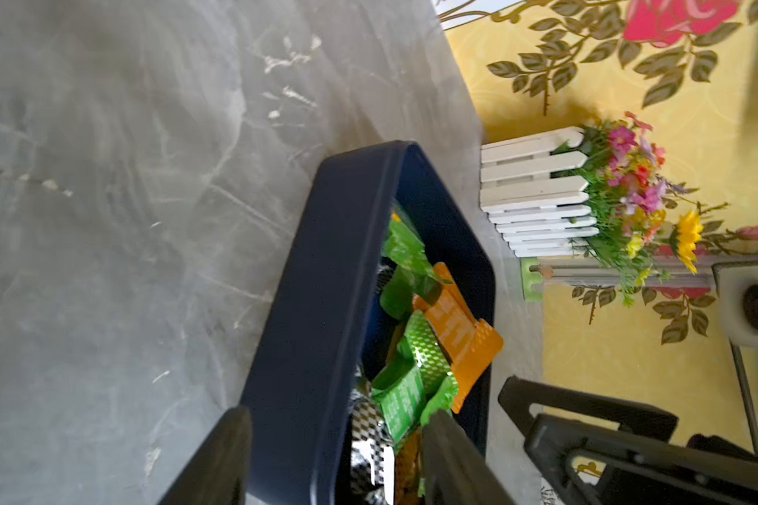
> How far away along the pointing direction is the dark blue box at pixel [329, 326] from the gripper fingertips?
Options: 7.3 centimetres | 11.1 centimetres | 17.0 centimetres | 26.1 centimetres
7.3 centimetres
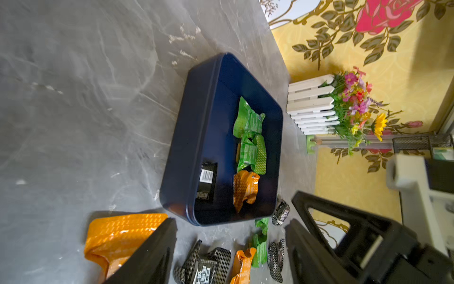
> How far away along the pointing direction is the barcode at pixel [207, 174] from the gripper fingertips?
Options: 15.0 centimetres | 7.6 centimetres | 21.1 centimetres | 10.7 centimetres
10.7 centimetres
